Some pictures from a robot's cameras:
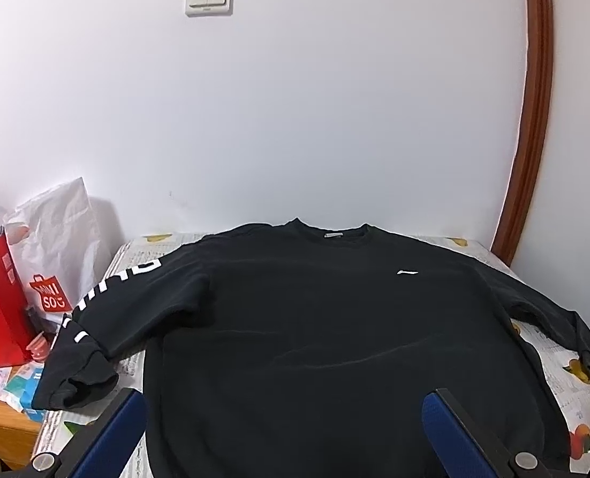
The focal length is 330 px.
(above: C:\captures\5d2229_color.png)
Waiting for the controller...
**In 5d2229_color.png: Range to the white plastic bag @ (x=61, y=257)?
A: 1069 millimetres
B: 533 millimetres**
B: 533 millimetres

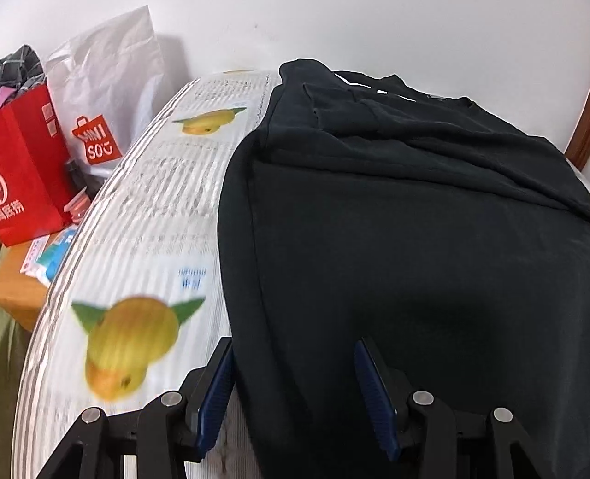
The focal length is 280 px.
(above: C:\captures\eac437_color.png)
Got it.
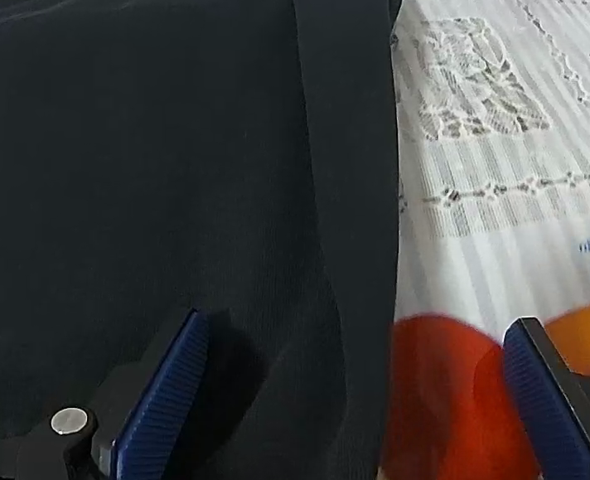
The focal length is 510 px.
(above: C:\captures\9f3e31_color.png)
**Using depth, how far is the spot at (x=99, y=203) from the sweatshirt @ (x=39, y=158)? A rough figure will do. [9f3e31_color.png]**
32 millimetres.

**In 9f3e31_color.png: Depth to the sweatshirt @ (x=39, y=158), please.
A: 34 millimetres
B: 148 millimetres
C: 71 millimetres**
B: 148 millimetres

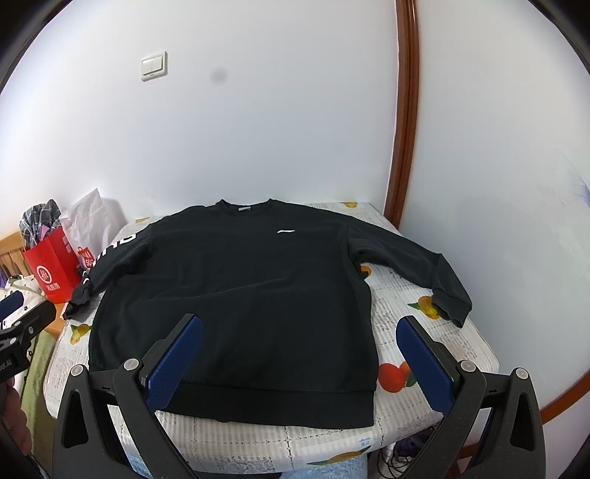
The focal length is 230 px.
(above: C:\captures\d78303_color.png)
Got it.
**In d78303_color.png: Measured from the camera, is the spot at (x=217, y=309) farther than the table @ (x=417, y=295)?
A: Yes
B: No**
B: No

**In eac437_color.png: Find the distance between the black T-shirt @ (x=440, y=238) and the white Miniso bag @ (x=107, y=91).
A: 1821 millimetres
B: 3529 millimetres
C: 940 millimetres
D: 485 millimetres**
D: 485 millimetres

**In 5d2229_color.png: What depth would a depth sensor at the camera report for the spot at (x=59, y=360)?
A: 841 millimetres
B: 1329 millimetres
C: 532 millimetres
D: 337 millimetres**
D: 337 millimetres

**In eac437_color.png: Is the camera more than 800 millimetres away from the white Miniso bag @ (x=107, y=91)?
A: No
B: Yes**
A: No

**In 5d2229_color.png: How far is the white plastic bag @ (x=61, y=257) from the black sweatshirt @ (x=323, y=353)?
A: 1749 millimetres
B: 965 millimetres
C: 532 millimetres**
C: 532 millimetres

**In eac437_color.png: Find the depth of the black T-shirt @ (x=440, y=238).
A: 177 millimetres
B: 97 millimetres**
A: 177 millimetres

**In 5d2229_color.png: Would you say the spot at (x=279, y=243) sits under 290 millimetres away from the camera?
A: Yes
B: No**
B: No

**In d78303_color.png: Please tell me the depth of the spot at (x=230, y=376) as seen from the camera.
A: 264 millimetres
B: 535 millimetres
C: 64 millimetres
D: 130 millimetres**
A: 264 millimetres

